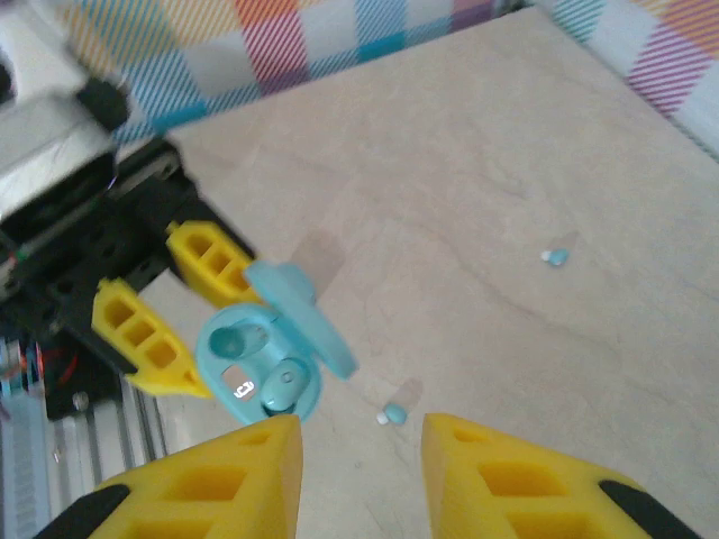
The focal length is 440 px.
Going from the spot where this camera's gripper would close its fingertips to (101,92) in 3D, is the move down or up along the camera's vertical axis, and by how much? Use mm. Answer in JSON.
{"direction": "up", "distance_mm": 92}

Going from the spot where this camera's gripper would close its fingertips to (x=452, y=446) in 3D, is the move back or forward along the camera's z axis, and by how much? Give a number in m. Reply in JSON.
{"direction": "back", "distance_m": 0.019}

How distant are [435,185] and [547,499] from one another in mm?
512

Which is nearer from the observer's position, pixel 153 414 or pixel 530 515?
pixel 530 515

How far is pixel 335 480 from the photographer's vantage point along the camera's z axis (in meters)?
0.394

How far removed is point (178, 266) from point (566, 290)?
40.4cm

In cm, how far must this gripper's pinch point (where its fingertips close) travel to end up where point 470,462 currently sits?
3.0

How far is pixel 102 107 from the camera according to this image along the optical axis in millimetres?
140

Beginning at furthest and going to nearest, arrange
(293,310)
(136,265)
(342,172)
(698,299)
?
(342,172) → (698,299) → (136,265) → (293,310)

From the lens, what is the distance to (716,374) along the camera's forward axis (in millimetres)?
415

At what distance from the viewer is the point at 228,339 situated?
0.623 feet

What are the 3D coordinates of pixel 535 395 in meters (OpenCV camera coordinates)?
(0.172, 0.119, 0.417)

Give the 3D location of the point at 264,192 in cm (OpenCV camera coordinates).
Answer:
(-11.4, -10.0, 56.1)

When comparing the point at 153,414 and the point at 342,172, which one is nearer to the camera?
the point at 153,414

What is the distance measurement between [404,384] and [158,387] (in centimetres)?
29.1

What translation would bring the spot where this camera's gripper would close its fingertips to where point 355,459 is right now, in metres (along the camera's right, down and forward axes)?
(0.000, 0.137, 0.308)

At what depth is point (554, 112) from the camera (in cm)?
59.5

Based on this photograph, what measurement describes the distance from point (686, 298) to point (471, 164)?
277 mm

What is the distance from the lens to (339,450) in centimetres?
40.6

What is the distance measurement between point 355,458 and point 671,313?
1.149 feet

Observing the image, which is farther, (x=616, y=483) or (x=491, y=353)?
(x=491, y=353)

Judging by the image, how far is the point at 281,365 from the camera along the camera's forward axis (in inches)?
7.15

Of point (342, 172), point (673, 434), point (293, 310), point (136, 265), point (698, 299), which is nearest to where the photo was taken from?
point (293, 310)

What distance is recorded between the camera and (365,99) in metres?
0.633

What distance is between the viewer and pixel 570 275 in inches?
18.72

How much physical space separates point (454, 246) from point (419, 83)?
283 mm

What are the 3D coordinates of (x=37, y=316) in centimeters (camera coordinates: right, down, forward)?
(-13.6, 1.9, 18.7)
